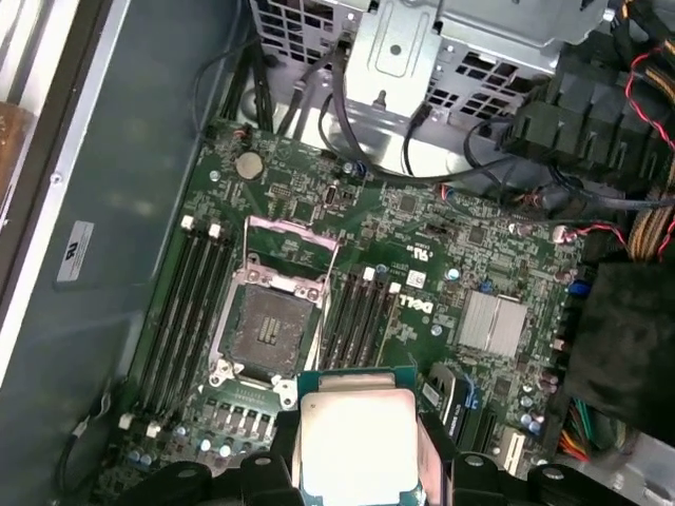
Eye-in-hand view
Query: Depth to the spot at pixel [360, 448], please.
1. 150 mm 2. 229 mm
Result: 1.
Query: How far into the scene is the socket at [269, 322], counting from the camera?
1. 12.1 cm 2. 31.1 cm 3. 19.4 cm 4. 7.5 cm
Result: 2.
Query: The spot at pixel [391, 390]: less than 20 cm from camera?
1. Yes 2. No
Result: 1.
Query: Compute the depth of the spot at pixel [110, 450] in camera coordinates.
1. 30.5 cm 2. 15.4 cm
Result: 1.
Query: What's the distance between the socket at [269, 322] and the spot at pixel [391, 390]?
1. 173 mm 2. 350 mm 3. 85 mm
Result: 1.
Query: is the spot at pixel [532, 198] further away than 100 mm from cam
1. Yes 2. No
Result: 1.
